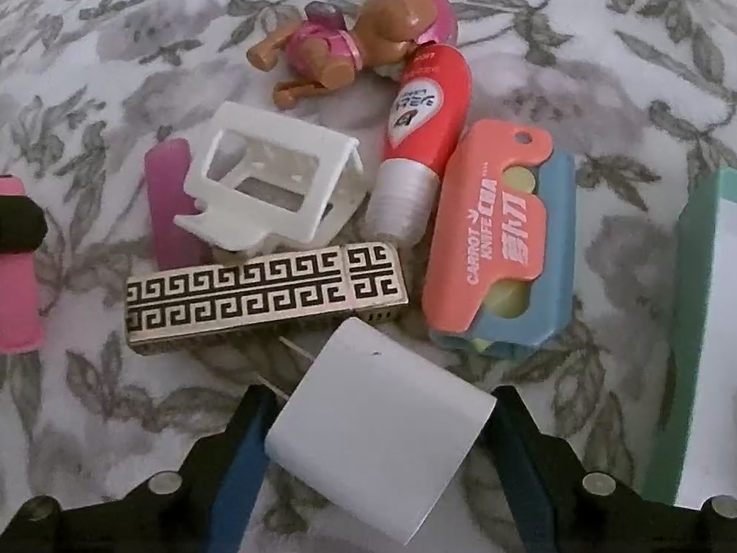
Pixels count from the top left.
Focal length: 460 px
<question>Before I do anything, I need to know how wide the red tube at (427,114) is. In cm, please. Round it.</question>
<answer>~2cm</answer>
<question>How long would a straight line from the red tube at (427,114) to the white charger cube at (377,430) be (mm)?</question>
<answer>~96mm</answer>
